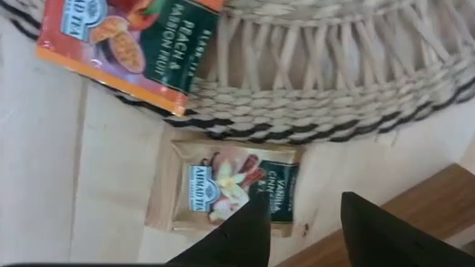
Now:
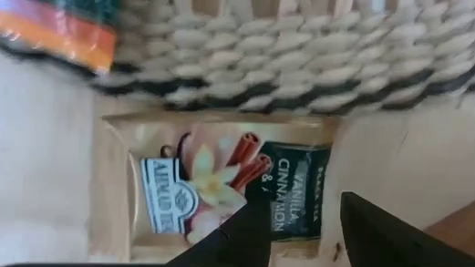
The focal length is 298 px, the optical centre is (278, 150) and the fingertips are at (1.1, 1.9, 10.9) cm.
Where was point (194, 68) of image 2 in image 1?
[225, 114]
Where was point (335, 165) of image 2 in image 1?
[303, 175]
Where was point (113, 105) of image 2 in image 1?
[175, 132]
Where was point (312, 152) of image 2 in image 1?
[288, 167]
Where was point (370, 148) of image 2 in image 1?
[324, 164]
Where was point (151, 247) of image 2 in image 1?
[186, 222]
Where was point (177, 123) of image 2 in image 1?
[212, 146]
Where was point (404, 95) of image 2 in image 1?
[342, 133]
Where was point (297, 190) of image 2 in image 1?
[280, 191]
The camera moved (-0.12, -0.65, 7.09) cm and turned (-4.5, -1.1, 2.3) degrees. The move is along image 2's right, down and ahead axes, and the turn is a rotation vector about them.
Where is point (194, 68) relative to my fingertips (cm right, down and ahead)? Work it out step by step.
Same point in image 1: (225, 114)
Lens distortion: small
Without the rotation = (225, 114) rotated by (4.5, 1.1, -2.3) degrees = (228, 92)
Disparity in x = 228 - 194 = 34 px
Pixels from centre = 228 - 278 = -50 px
Depth = (focal length * move right - pixels from centre * move ahead) / disparity = (298 * (-0.12) - (-50) * 7.09) / 34 = (-35.76 - (-354.5)) / 34 = 318.74 / 34 = 9.4 cm
Right of the camera = (x - centre x) * depth / focal length = (194 - 278) * 9.4 / 298 = -2.6 cm
Down from the camera = (y - centre y) * depth / focal length = (68 - 150) * 9.4 / 298 = -2.6 cm
Offset = (right, down, depth) - fingertips = (-2.6, -2.6, 9.4) - (1.1, 1.9, 10.9) = (-3.7, -4.5, -1.5) cm
Between the fingers? no
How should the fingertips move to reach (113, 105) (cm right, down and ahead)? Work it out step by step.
Same point in image 1: (175, 132)
Lens distortion: small
Without the rotation = (175, 132) rotated by (4.5, 1.1, -2.3) degrees = (180, 113)
Disparity in x = 180 - 113 = 67 px
Pixels from centre = 180 - 278 = -98 px
Depth = (focal length * move right - pixels from centre * move ahead) / disparity = (298 * (-0.12) - (-98) * 7.09) / 67 = (-35.76 - (-694.82)) / 67 = 659.06 / 67 = 9.8 cm
Right of the camera = (x - centre x) * depth / focal length = (113 - 278) * 9.8 / 298 = -5.4 cm
Down from the camera = (y - centre y) * depth / focal length = (105 - 150) * 9.8 / 298 = -1.5 cm
Offset = (right, down, depth) - fingertips = (-5.4, -1.5, 9.8) - (1.1, 1.9, 10.9) = (-6.5, -3.4, -1.1) cm
Between the fingers? no
